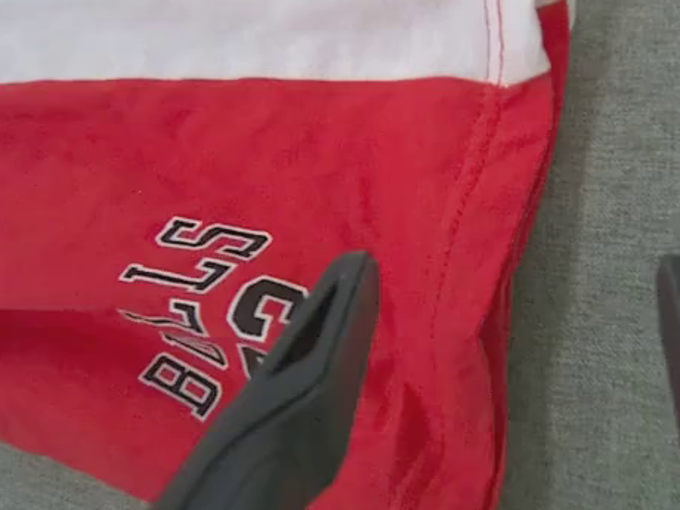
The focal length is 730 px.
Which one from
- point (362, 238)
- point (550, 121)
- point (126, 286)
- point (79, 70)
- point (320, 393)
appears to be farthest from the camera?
point (79, 70)

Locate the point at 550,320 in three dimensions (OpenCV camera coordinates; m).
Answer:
(0.047, 0.015, 0.162)

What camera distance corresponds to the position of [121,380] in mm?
207

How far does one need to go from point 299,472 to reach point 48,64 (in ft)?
0.599

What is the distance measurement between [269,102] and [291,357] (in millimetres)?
110

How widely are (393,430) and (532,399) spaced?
3.1cm

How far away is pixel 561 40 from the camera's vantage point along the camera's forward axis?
0.153 meters

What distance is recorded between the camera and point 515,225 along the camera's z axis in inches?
5.95

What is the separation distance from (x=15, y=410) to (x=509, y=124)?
0.152m

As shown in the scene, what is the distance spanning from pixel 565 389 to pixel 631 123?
0.062 metres

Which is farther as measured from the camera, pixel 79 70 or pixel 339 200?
pixel 79 70

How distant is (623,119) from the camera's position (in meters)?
0.155

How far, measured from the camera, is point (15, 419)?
0.220 metres

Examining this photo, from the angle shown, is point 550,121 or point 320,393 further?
point 550,121

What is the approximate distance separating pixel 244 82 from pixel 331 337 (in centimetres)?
11.7

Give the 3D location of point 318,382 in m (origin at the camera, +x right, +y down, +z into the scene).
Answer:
(-0.002, 0.014, 0.087)

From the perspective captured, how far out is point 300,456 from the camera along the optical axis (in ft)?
0.277

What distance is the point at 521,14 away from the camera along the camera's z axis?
149mm

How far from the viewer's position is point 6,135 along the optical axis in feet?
0.776

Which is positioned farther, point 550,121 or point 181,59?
point 181,59

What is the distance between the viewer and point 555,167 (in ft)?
0.534

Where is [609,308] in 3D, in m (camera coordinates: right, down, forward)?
(0.058, 0.012, 0.154)

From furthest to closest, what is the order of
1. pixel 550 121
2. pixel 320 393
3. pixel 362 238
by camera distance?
pixel 362 238 → pixel 550 121 → pixel 320 393
